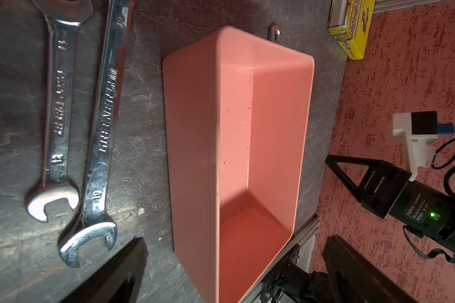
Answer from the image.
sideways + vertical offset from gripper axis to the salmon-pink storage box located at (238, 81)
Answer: Right: 0.4 centimetres, then up: 3.9 centimetres
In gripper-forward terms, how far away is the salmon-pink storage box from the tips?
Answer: About 19.6 centimetres
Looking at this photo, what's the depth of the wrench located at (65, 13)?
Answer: About 11.5 centimetres
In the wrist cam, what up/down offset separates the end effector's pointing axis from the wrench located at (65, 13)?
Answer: Up: 10.1 centimetres
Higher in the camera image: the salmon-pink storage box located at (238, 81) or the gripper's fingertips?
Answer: The salmon-pink storage box located at (238, 81)
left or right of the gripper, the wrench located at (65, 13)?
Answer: Left
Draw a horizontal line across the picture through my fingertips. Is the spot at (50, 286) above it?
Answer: No
